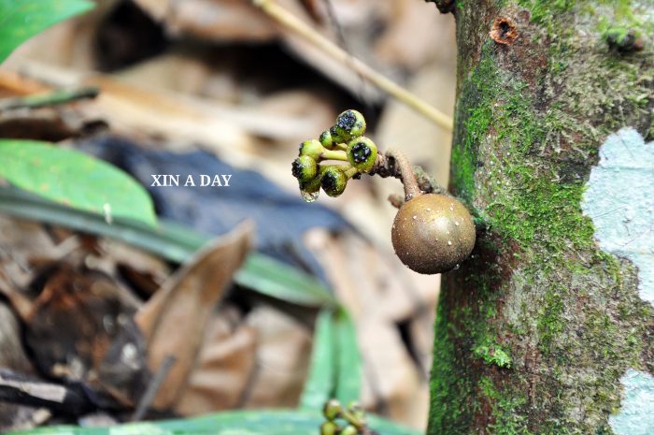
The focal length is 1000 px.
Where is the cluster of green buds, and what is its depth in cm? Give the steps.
Location: (336, 151)
Edges: (301, 192), (364, 119)
Size in the image = sqrt((364 - 301)**2 + (192 - 119)**2) = 96 px
Actual size ~ 2.8 cm
Distance = focal length * actual size / size in the image = 1000 * 2.8 / 96 = 29.2 cm
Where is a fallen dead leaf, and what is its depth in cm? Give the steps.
Location: (190, 311)
Edges: (152, 404), (240, 224)
Size in the image = sqrt((240 - 152)**2 + (404 - 224)**2) = 200 px
Actual size ~ 9.6 cm
Distance = focal length * actual size / size in the image = 1000 * 9.6 / 200 = 48.0 cm
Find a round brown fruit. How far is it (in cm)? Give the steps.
Location: (433, 234)
Edges: (391, 239), (474, 228)
Size in the image = sqrt((474 - 391)**2 + (239 - 228)**2) = 84 px
Actual size ~ 2.3 cm
Distance = focal length * actual size / size in the image = 1000 * 2.3 / 84 = 27.4 cm
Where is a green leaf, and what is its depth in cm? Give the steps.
Location: (320, 365)
Edges: (315, 409), (328, 311)
Size in the image = sqrt((328 - 315)**2 + (409 - 311)**2) = 99 px
Actual size ~ 4.7 cm
Distance = focal length * actual size / size in the image = 1000 * 4.7 / 99 = 47.5 cm
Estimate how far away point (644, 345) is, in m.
0.280
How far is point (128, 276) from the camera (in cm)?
51.6
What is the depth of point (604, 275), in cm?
28.3
